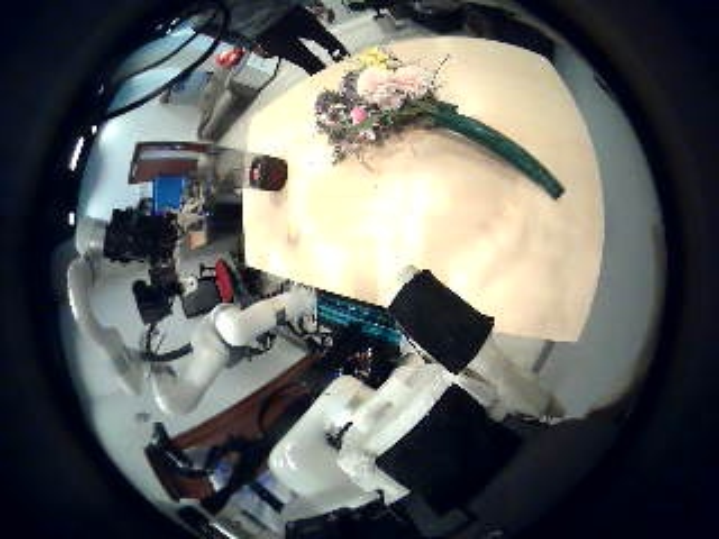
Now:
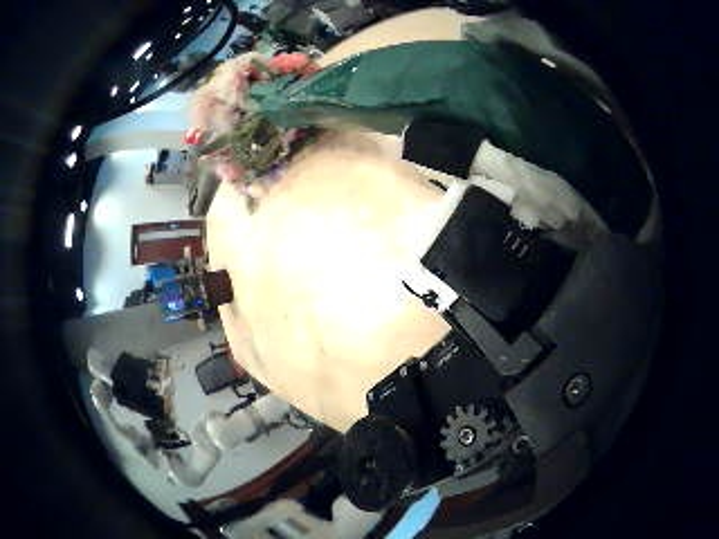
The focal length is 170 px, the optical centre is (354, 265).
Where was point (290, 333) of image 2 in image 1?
[372, 202]
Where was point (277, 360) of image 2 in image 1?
[333, 237]
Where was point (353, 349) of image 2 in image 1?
[440, 207]
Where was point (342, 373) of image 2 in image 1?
[421, 231]
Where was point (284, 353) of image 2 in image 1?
[350, 226]
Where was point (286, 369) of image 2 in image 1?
[344, 244]
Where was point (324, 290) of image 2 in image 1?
[427, 165]
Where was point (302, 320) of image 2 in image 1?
[394, 188]
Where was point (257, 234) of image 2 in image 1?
hidden
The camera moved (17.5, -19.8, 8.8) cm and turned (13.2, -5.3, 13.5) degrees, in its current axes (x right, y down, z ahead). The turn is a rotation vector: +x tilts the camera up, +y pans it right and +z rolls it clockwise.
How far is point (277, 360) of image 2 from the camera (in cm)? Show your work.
Same point in image 1: (333, 237)
Lens distortion: too large to triangulate
Depth ≈ 36.6 cm
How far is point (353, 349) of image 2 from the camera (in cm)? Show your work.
Same point in image 1: (440, 207)
Lens distortion: too large to triangulate
Depth ≈ 21.8 cm
